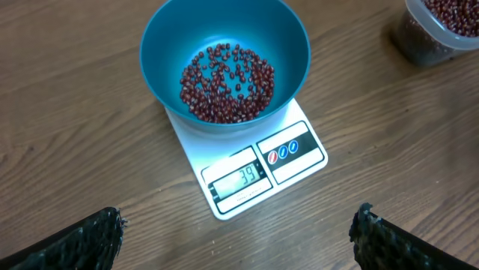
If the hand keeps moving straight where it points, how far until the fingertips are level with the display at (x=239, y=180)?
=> About 0.160m.
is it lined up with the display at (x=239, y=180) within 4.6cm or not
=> No.
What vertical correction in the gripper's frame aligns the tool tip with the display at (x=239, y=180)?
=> Down by 0.098m.
